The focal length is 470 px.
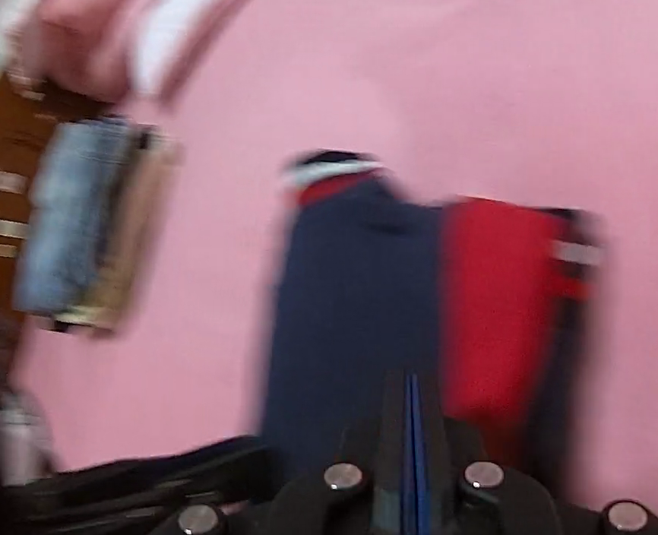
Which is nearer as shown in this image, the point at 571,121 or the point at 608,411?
the point at 608,411

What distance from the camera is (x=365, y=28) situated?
367mm

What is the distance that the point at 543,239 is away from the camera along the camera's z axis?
0.478 ft

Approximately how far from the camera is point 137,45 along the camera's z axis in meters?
0.86

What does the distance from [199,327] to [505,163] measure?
12.56 inches

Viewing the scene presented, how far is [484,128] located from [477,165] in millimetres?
22

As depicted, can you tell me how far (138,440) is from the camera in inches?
19.32

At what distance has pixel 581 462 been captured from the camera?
0.470 feet

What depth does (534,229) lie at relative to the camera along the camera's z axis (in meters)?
0.15

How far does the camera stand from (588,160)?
17.7cm

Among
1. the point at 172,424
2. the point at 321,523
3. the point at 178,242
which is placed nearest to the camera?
the point at 321,523

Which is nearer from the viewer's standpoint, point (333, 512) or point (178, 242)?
point (333, 512)

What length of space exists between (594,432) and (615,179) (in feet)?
0.34

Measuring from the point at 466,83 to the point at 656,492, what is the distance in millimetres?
234

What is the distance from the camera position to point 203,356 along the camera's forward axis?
0.41m

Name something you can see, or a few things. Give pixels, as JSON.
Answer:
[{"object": "red panel", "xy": [501, 300]}]

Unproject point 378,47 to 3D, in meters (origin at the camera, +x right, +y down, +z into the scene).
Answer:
(0.035, -0.174, 0.339)

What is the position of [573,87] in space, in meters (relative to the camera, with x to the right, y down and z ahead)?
(0.116, -0.089, 0.191)
